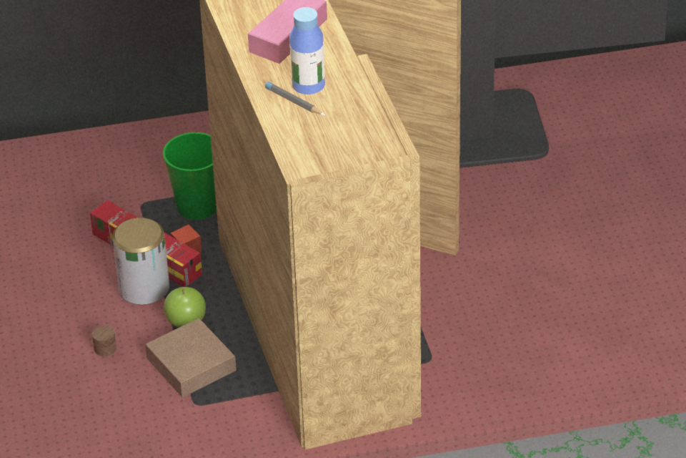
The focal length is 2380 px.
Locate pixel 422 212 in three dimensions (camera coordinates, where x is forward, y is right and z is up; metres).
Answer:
(3.486, 0.116, 0.025)

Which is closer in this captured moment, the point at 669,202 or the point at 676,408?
the point at 676,408

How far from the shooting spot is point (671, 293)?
344.7cm

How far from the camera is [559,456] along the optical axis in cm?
444.0

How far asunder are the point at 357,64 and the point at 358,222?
232mm

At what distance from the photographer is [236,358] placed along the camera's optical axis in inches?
132.70

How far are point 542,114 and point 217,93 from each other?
2.237 ft

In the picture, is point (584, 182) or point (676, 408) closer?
point (676, 408)

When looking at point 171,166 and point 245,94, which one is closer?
point 245,94

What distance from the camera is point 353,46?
3.34m

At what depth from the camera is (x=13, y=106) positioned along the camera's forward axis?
3.83m

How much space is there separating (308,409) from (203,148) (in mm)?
564

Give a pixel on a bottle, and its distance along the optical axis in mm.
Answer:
(306, 53), 3012 mm

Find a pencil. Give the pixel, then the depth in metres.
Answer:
[292,98], 3.038 metres

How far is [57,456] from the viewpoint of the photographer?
3.24m

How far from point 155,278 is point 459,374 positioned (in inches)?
18.18

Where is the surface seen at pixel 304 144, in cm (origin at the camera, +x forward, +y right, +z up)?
(298.1, -4.8, 10.5)

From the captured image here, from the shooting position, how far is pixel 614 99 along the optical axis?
3.78 m

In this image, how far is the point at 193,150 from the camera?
3591mm
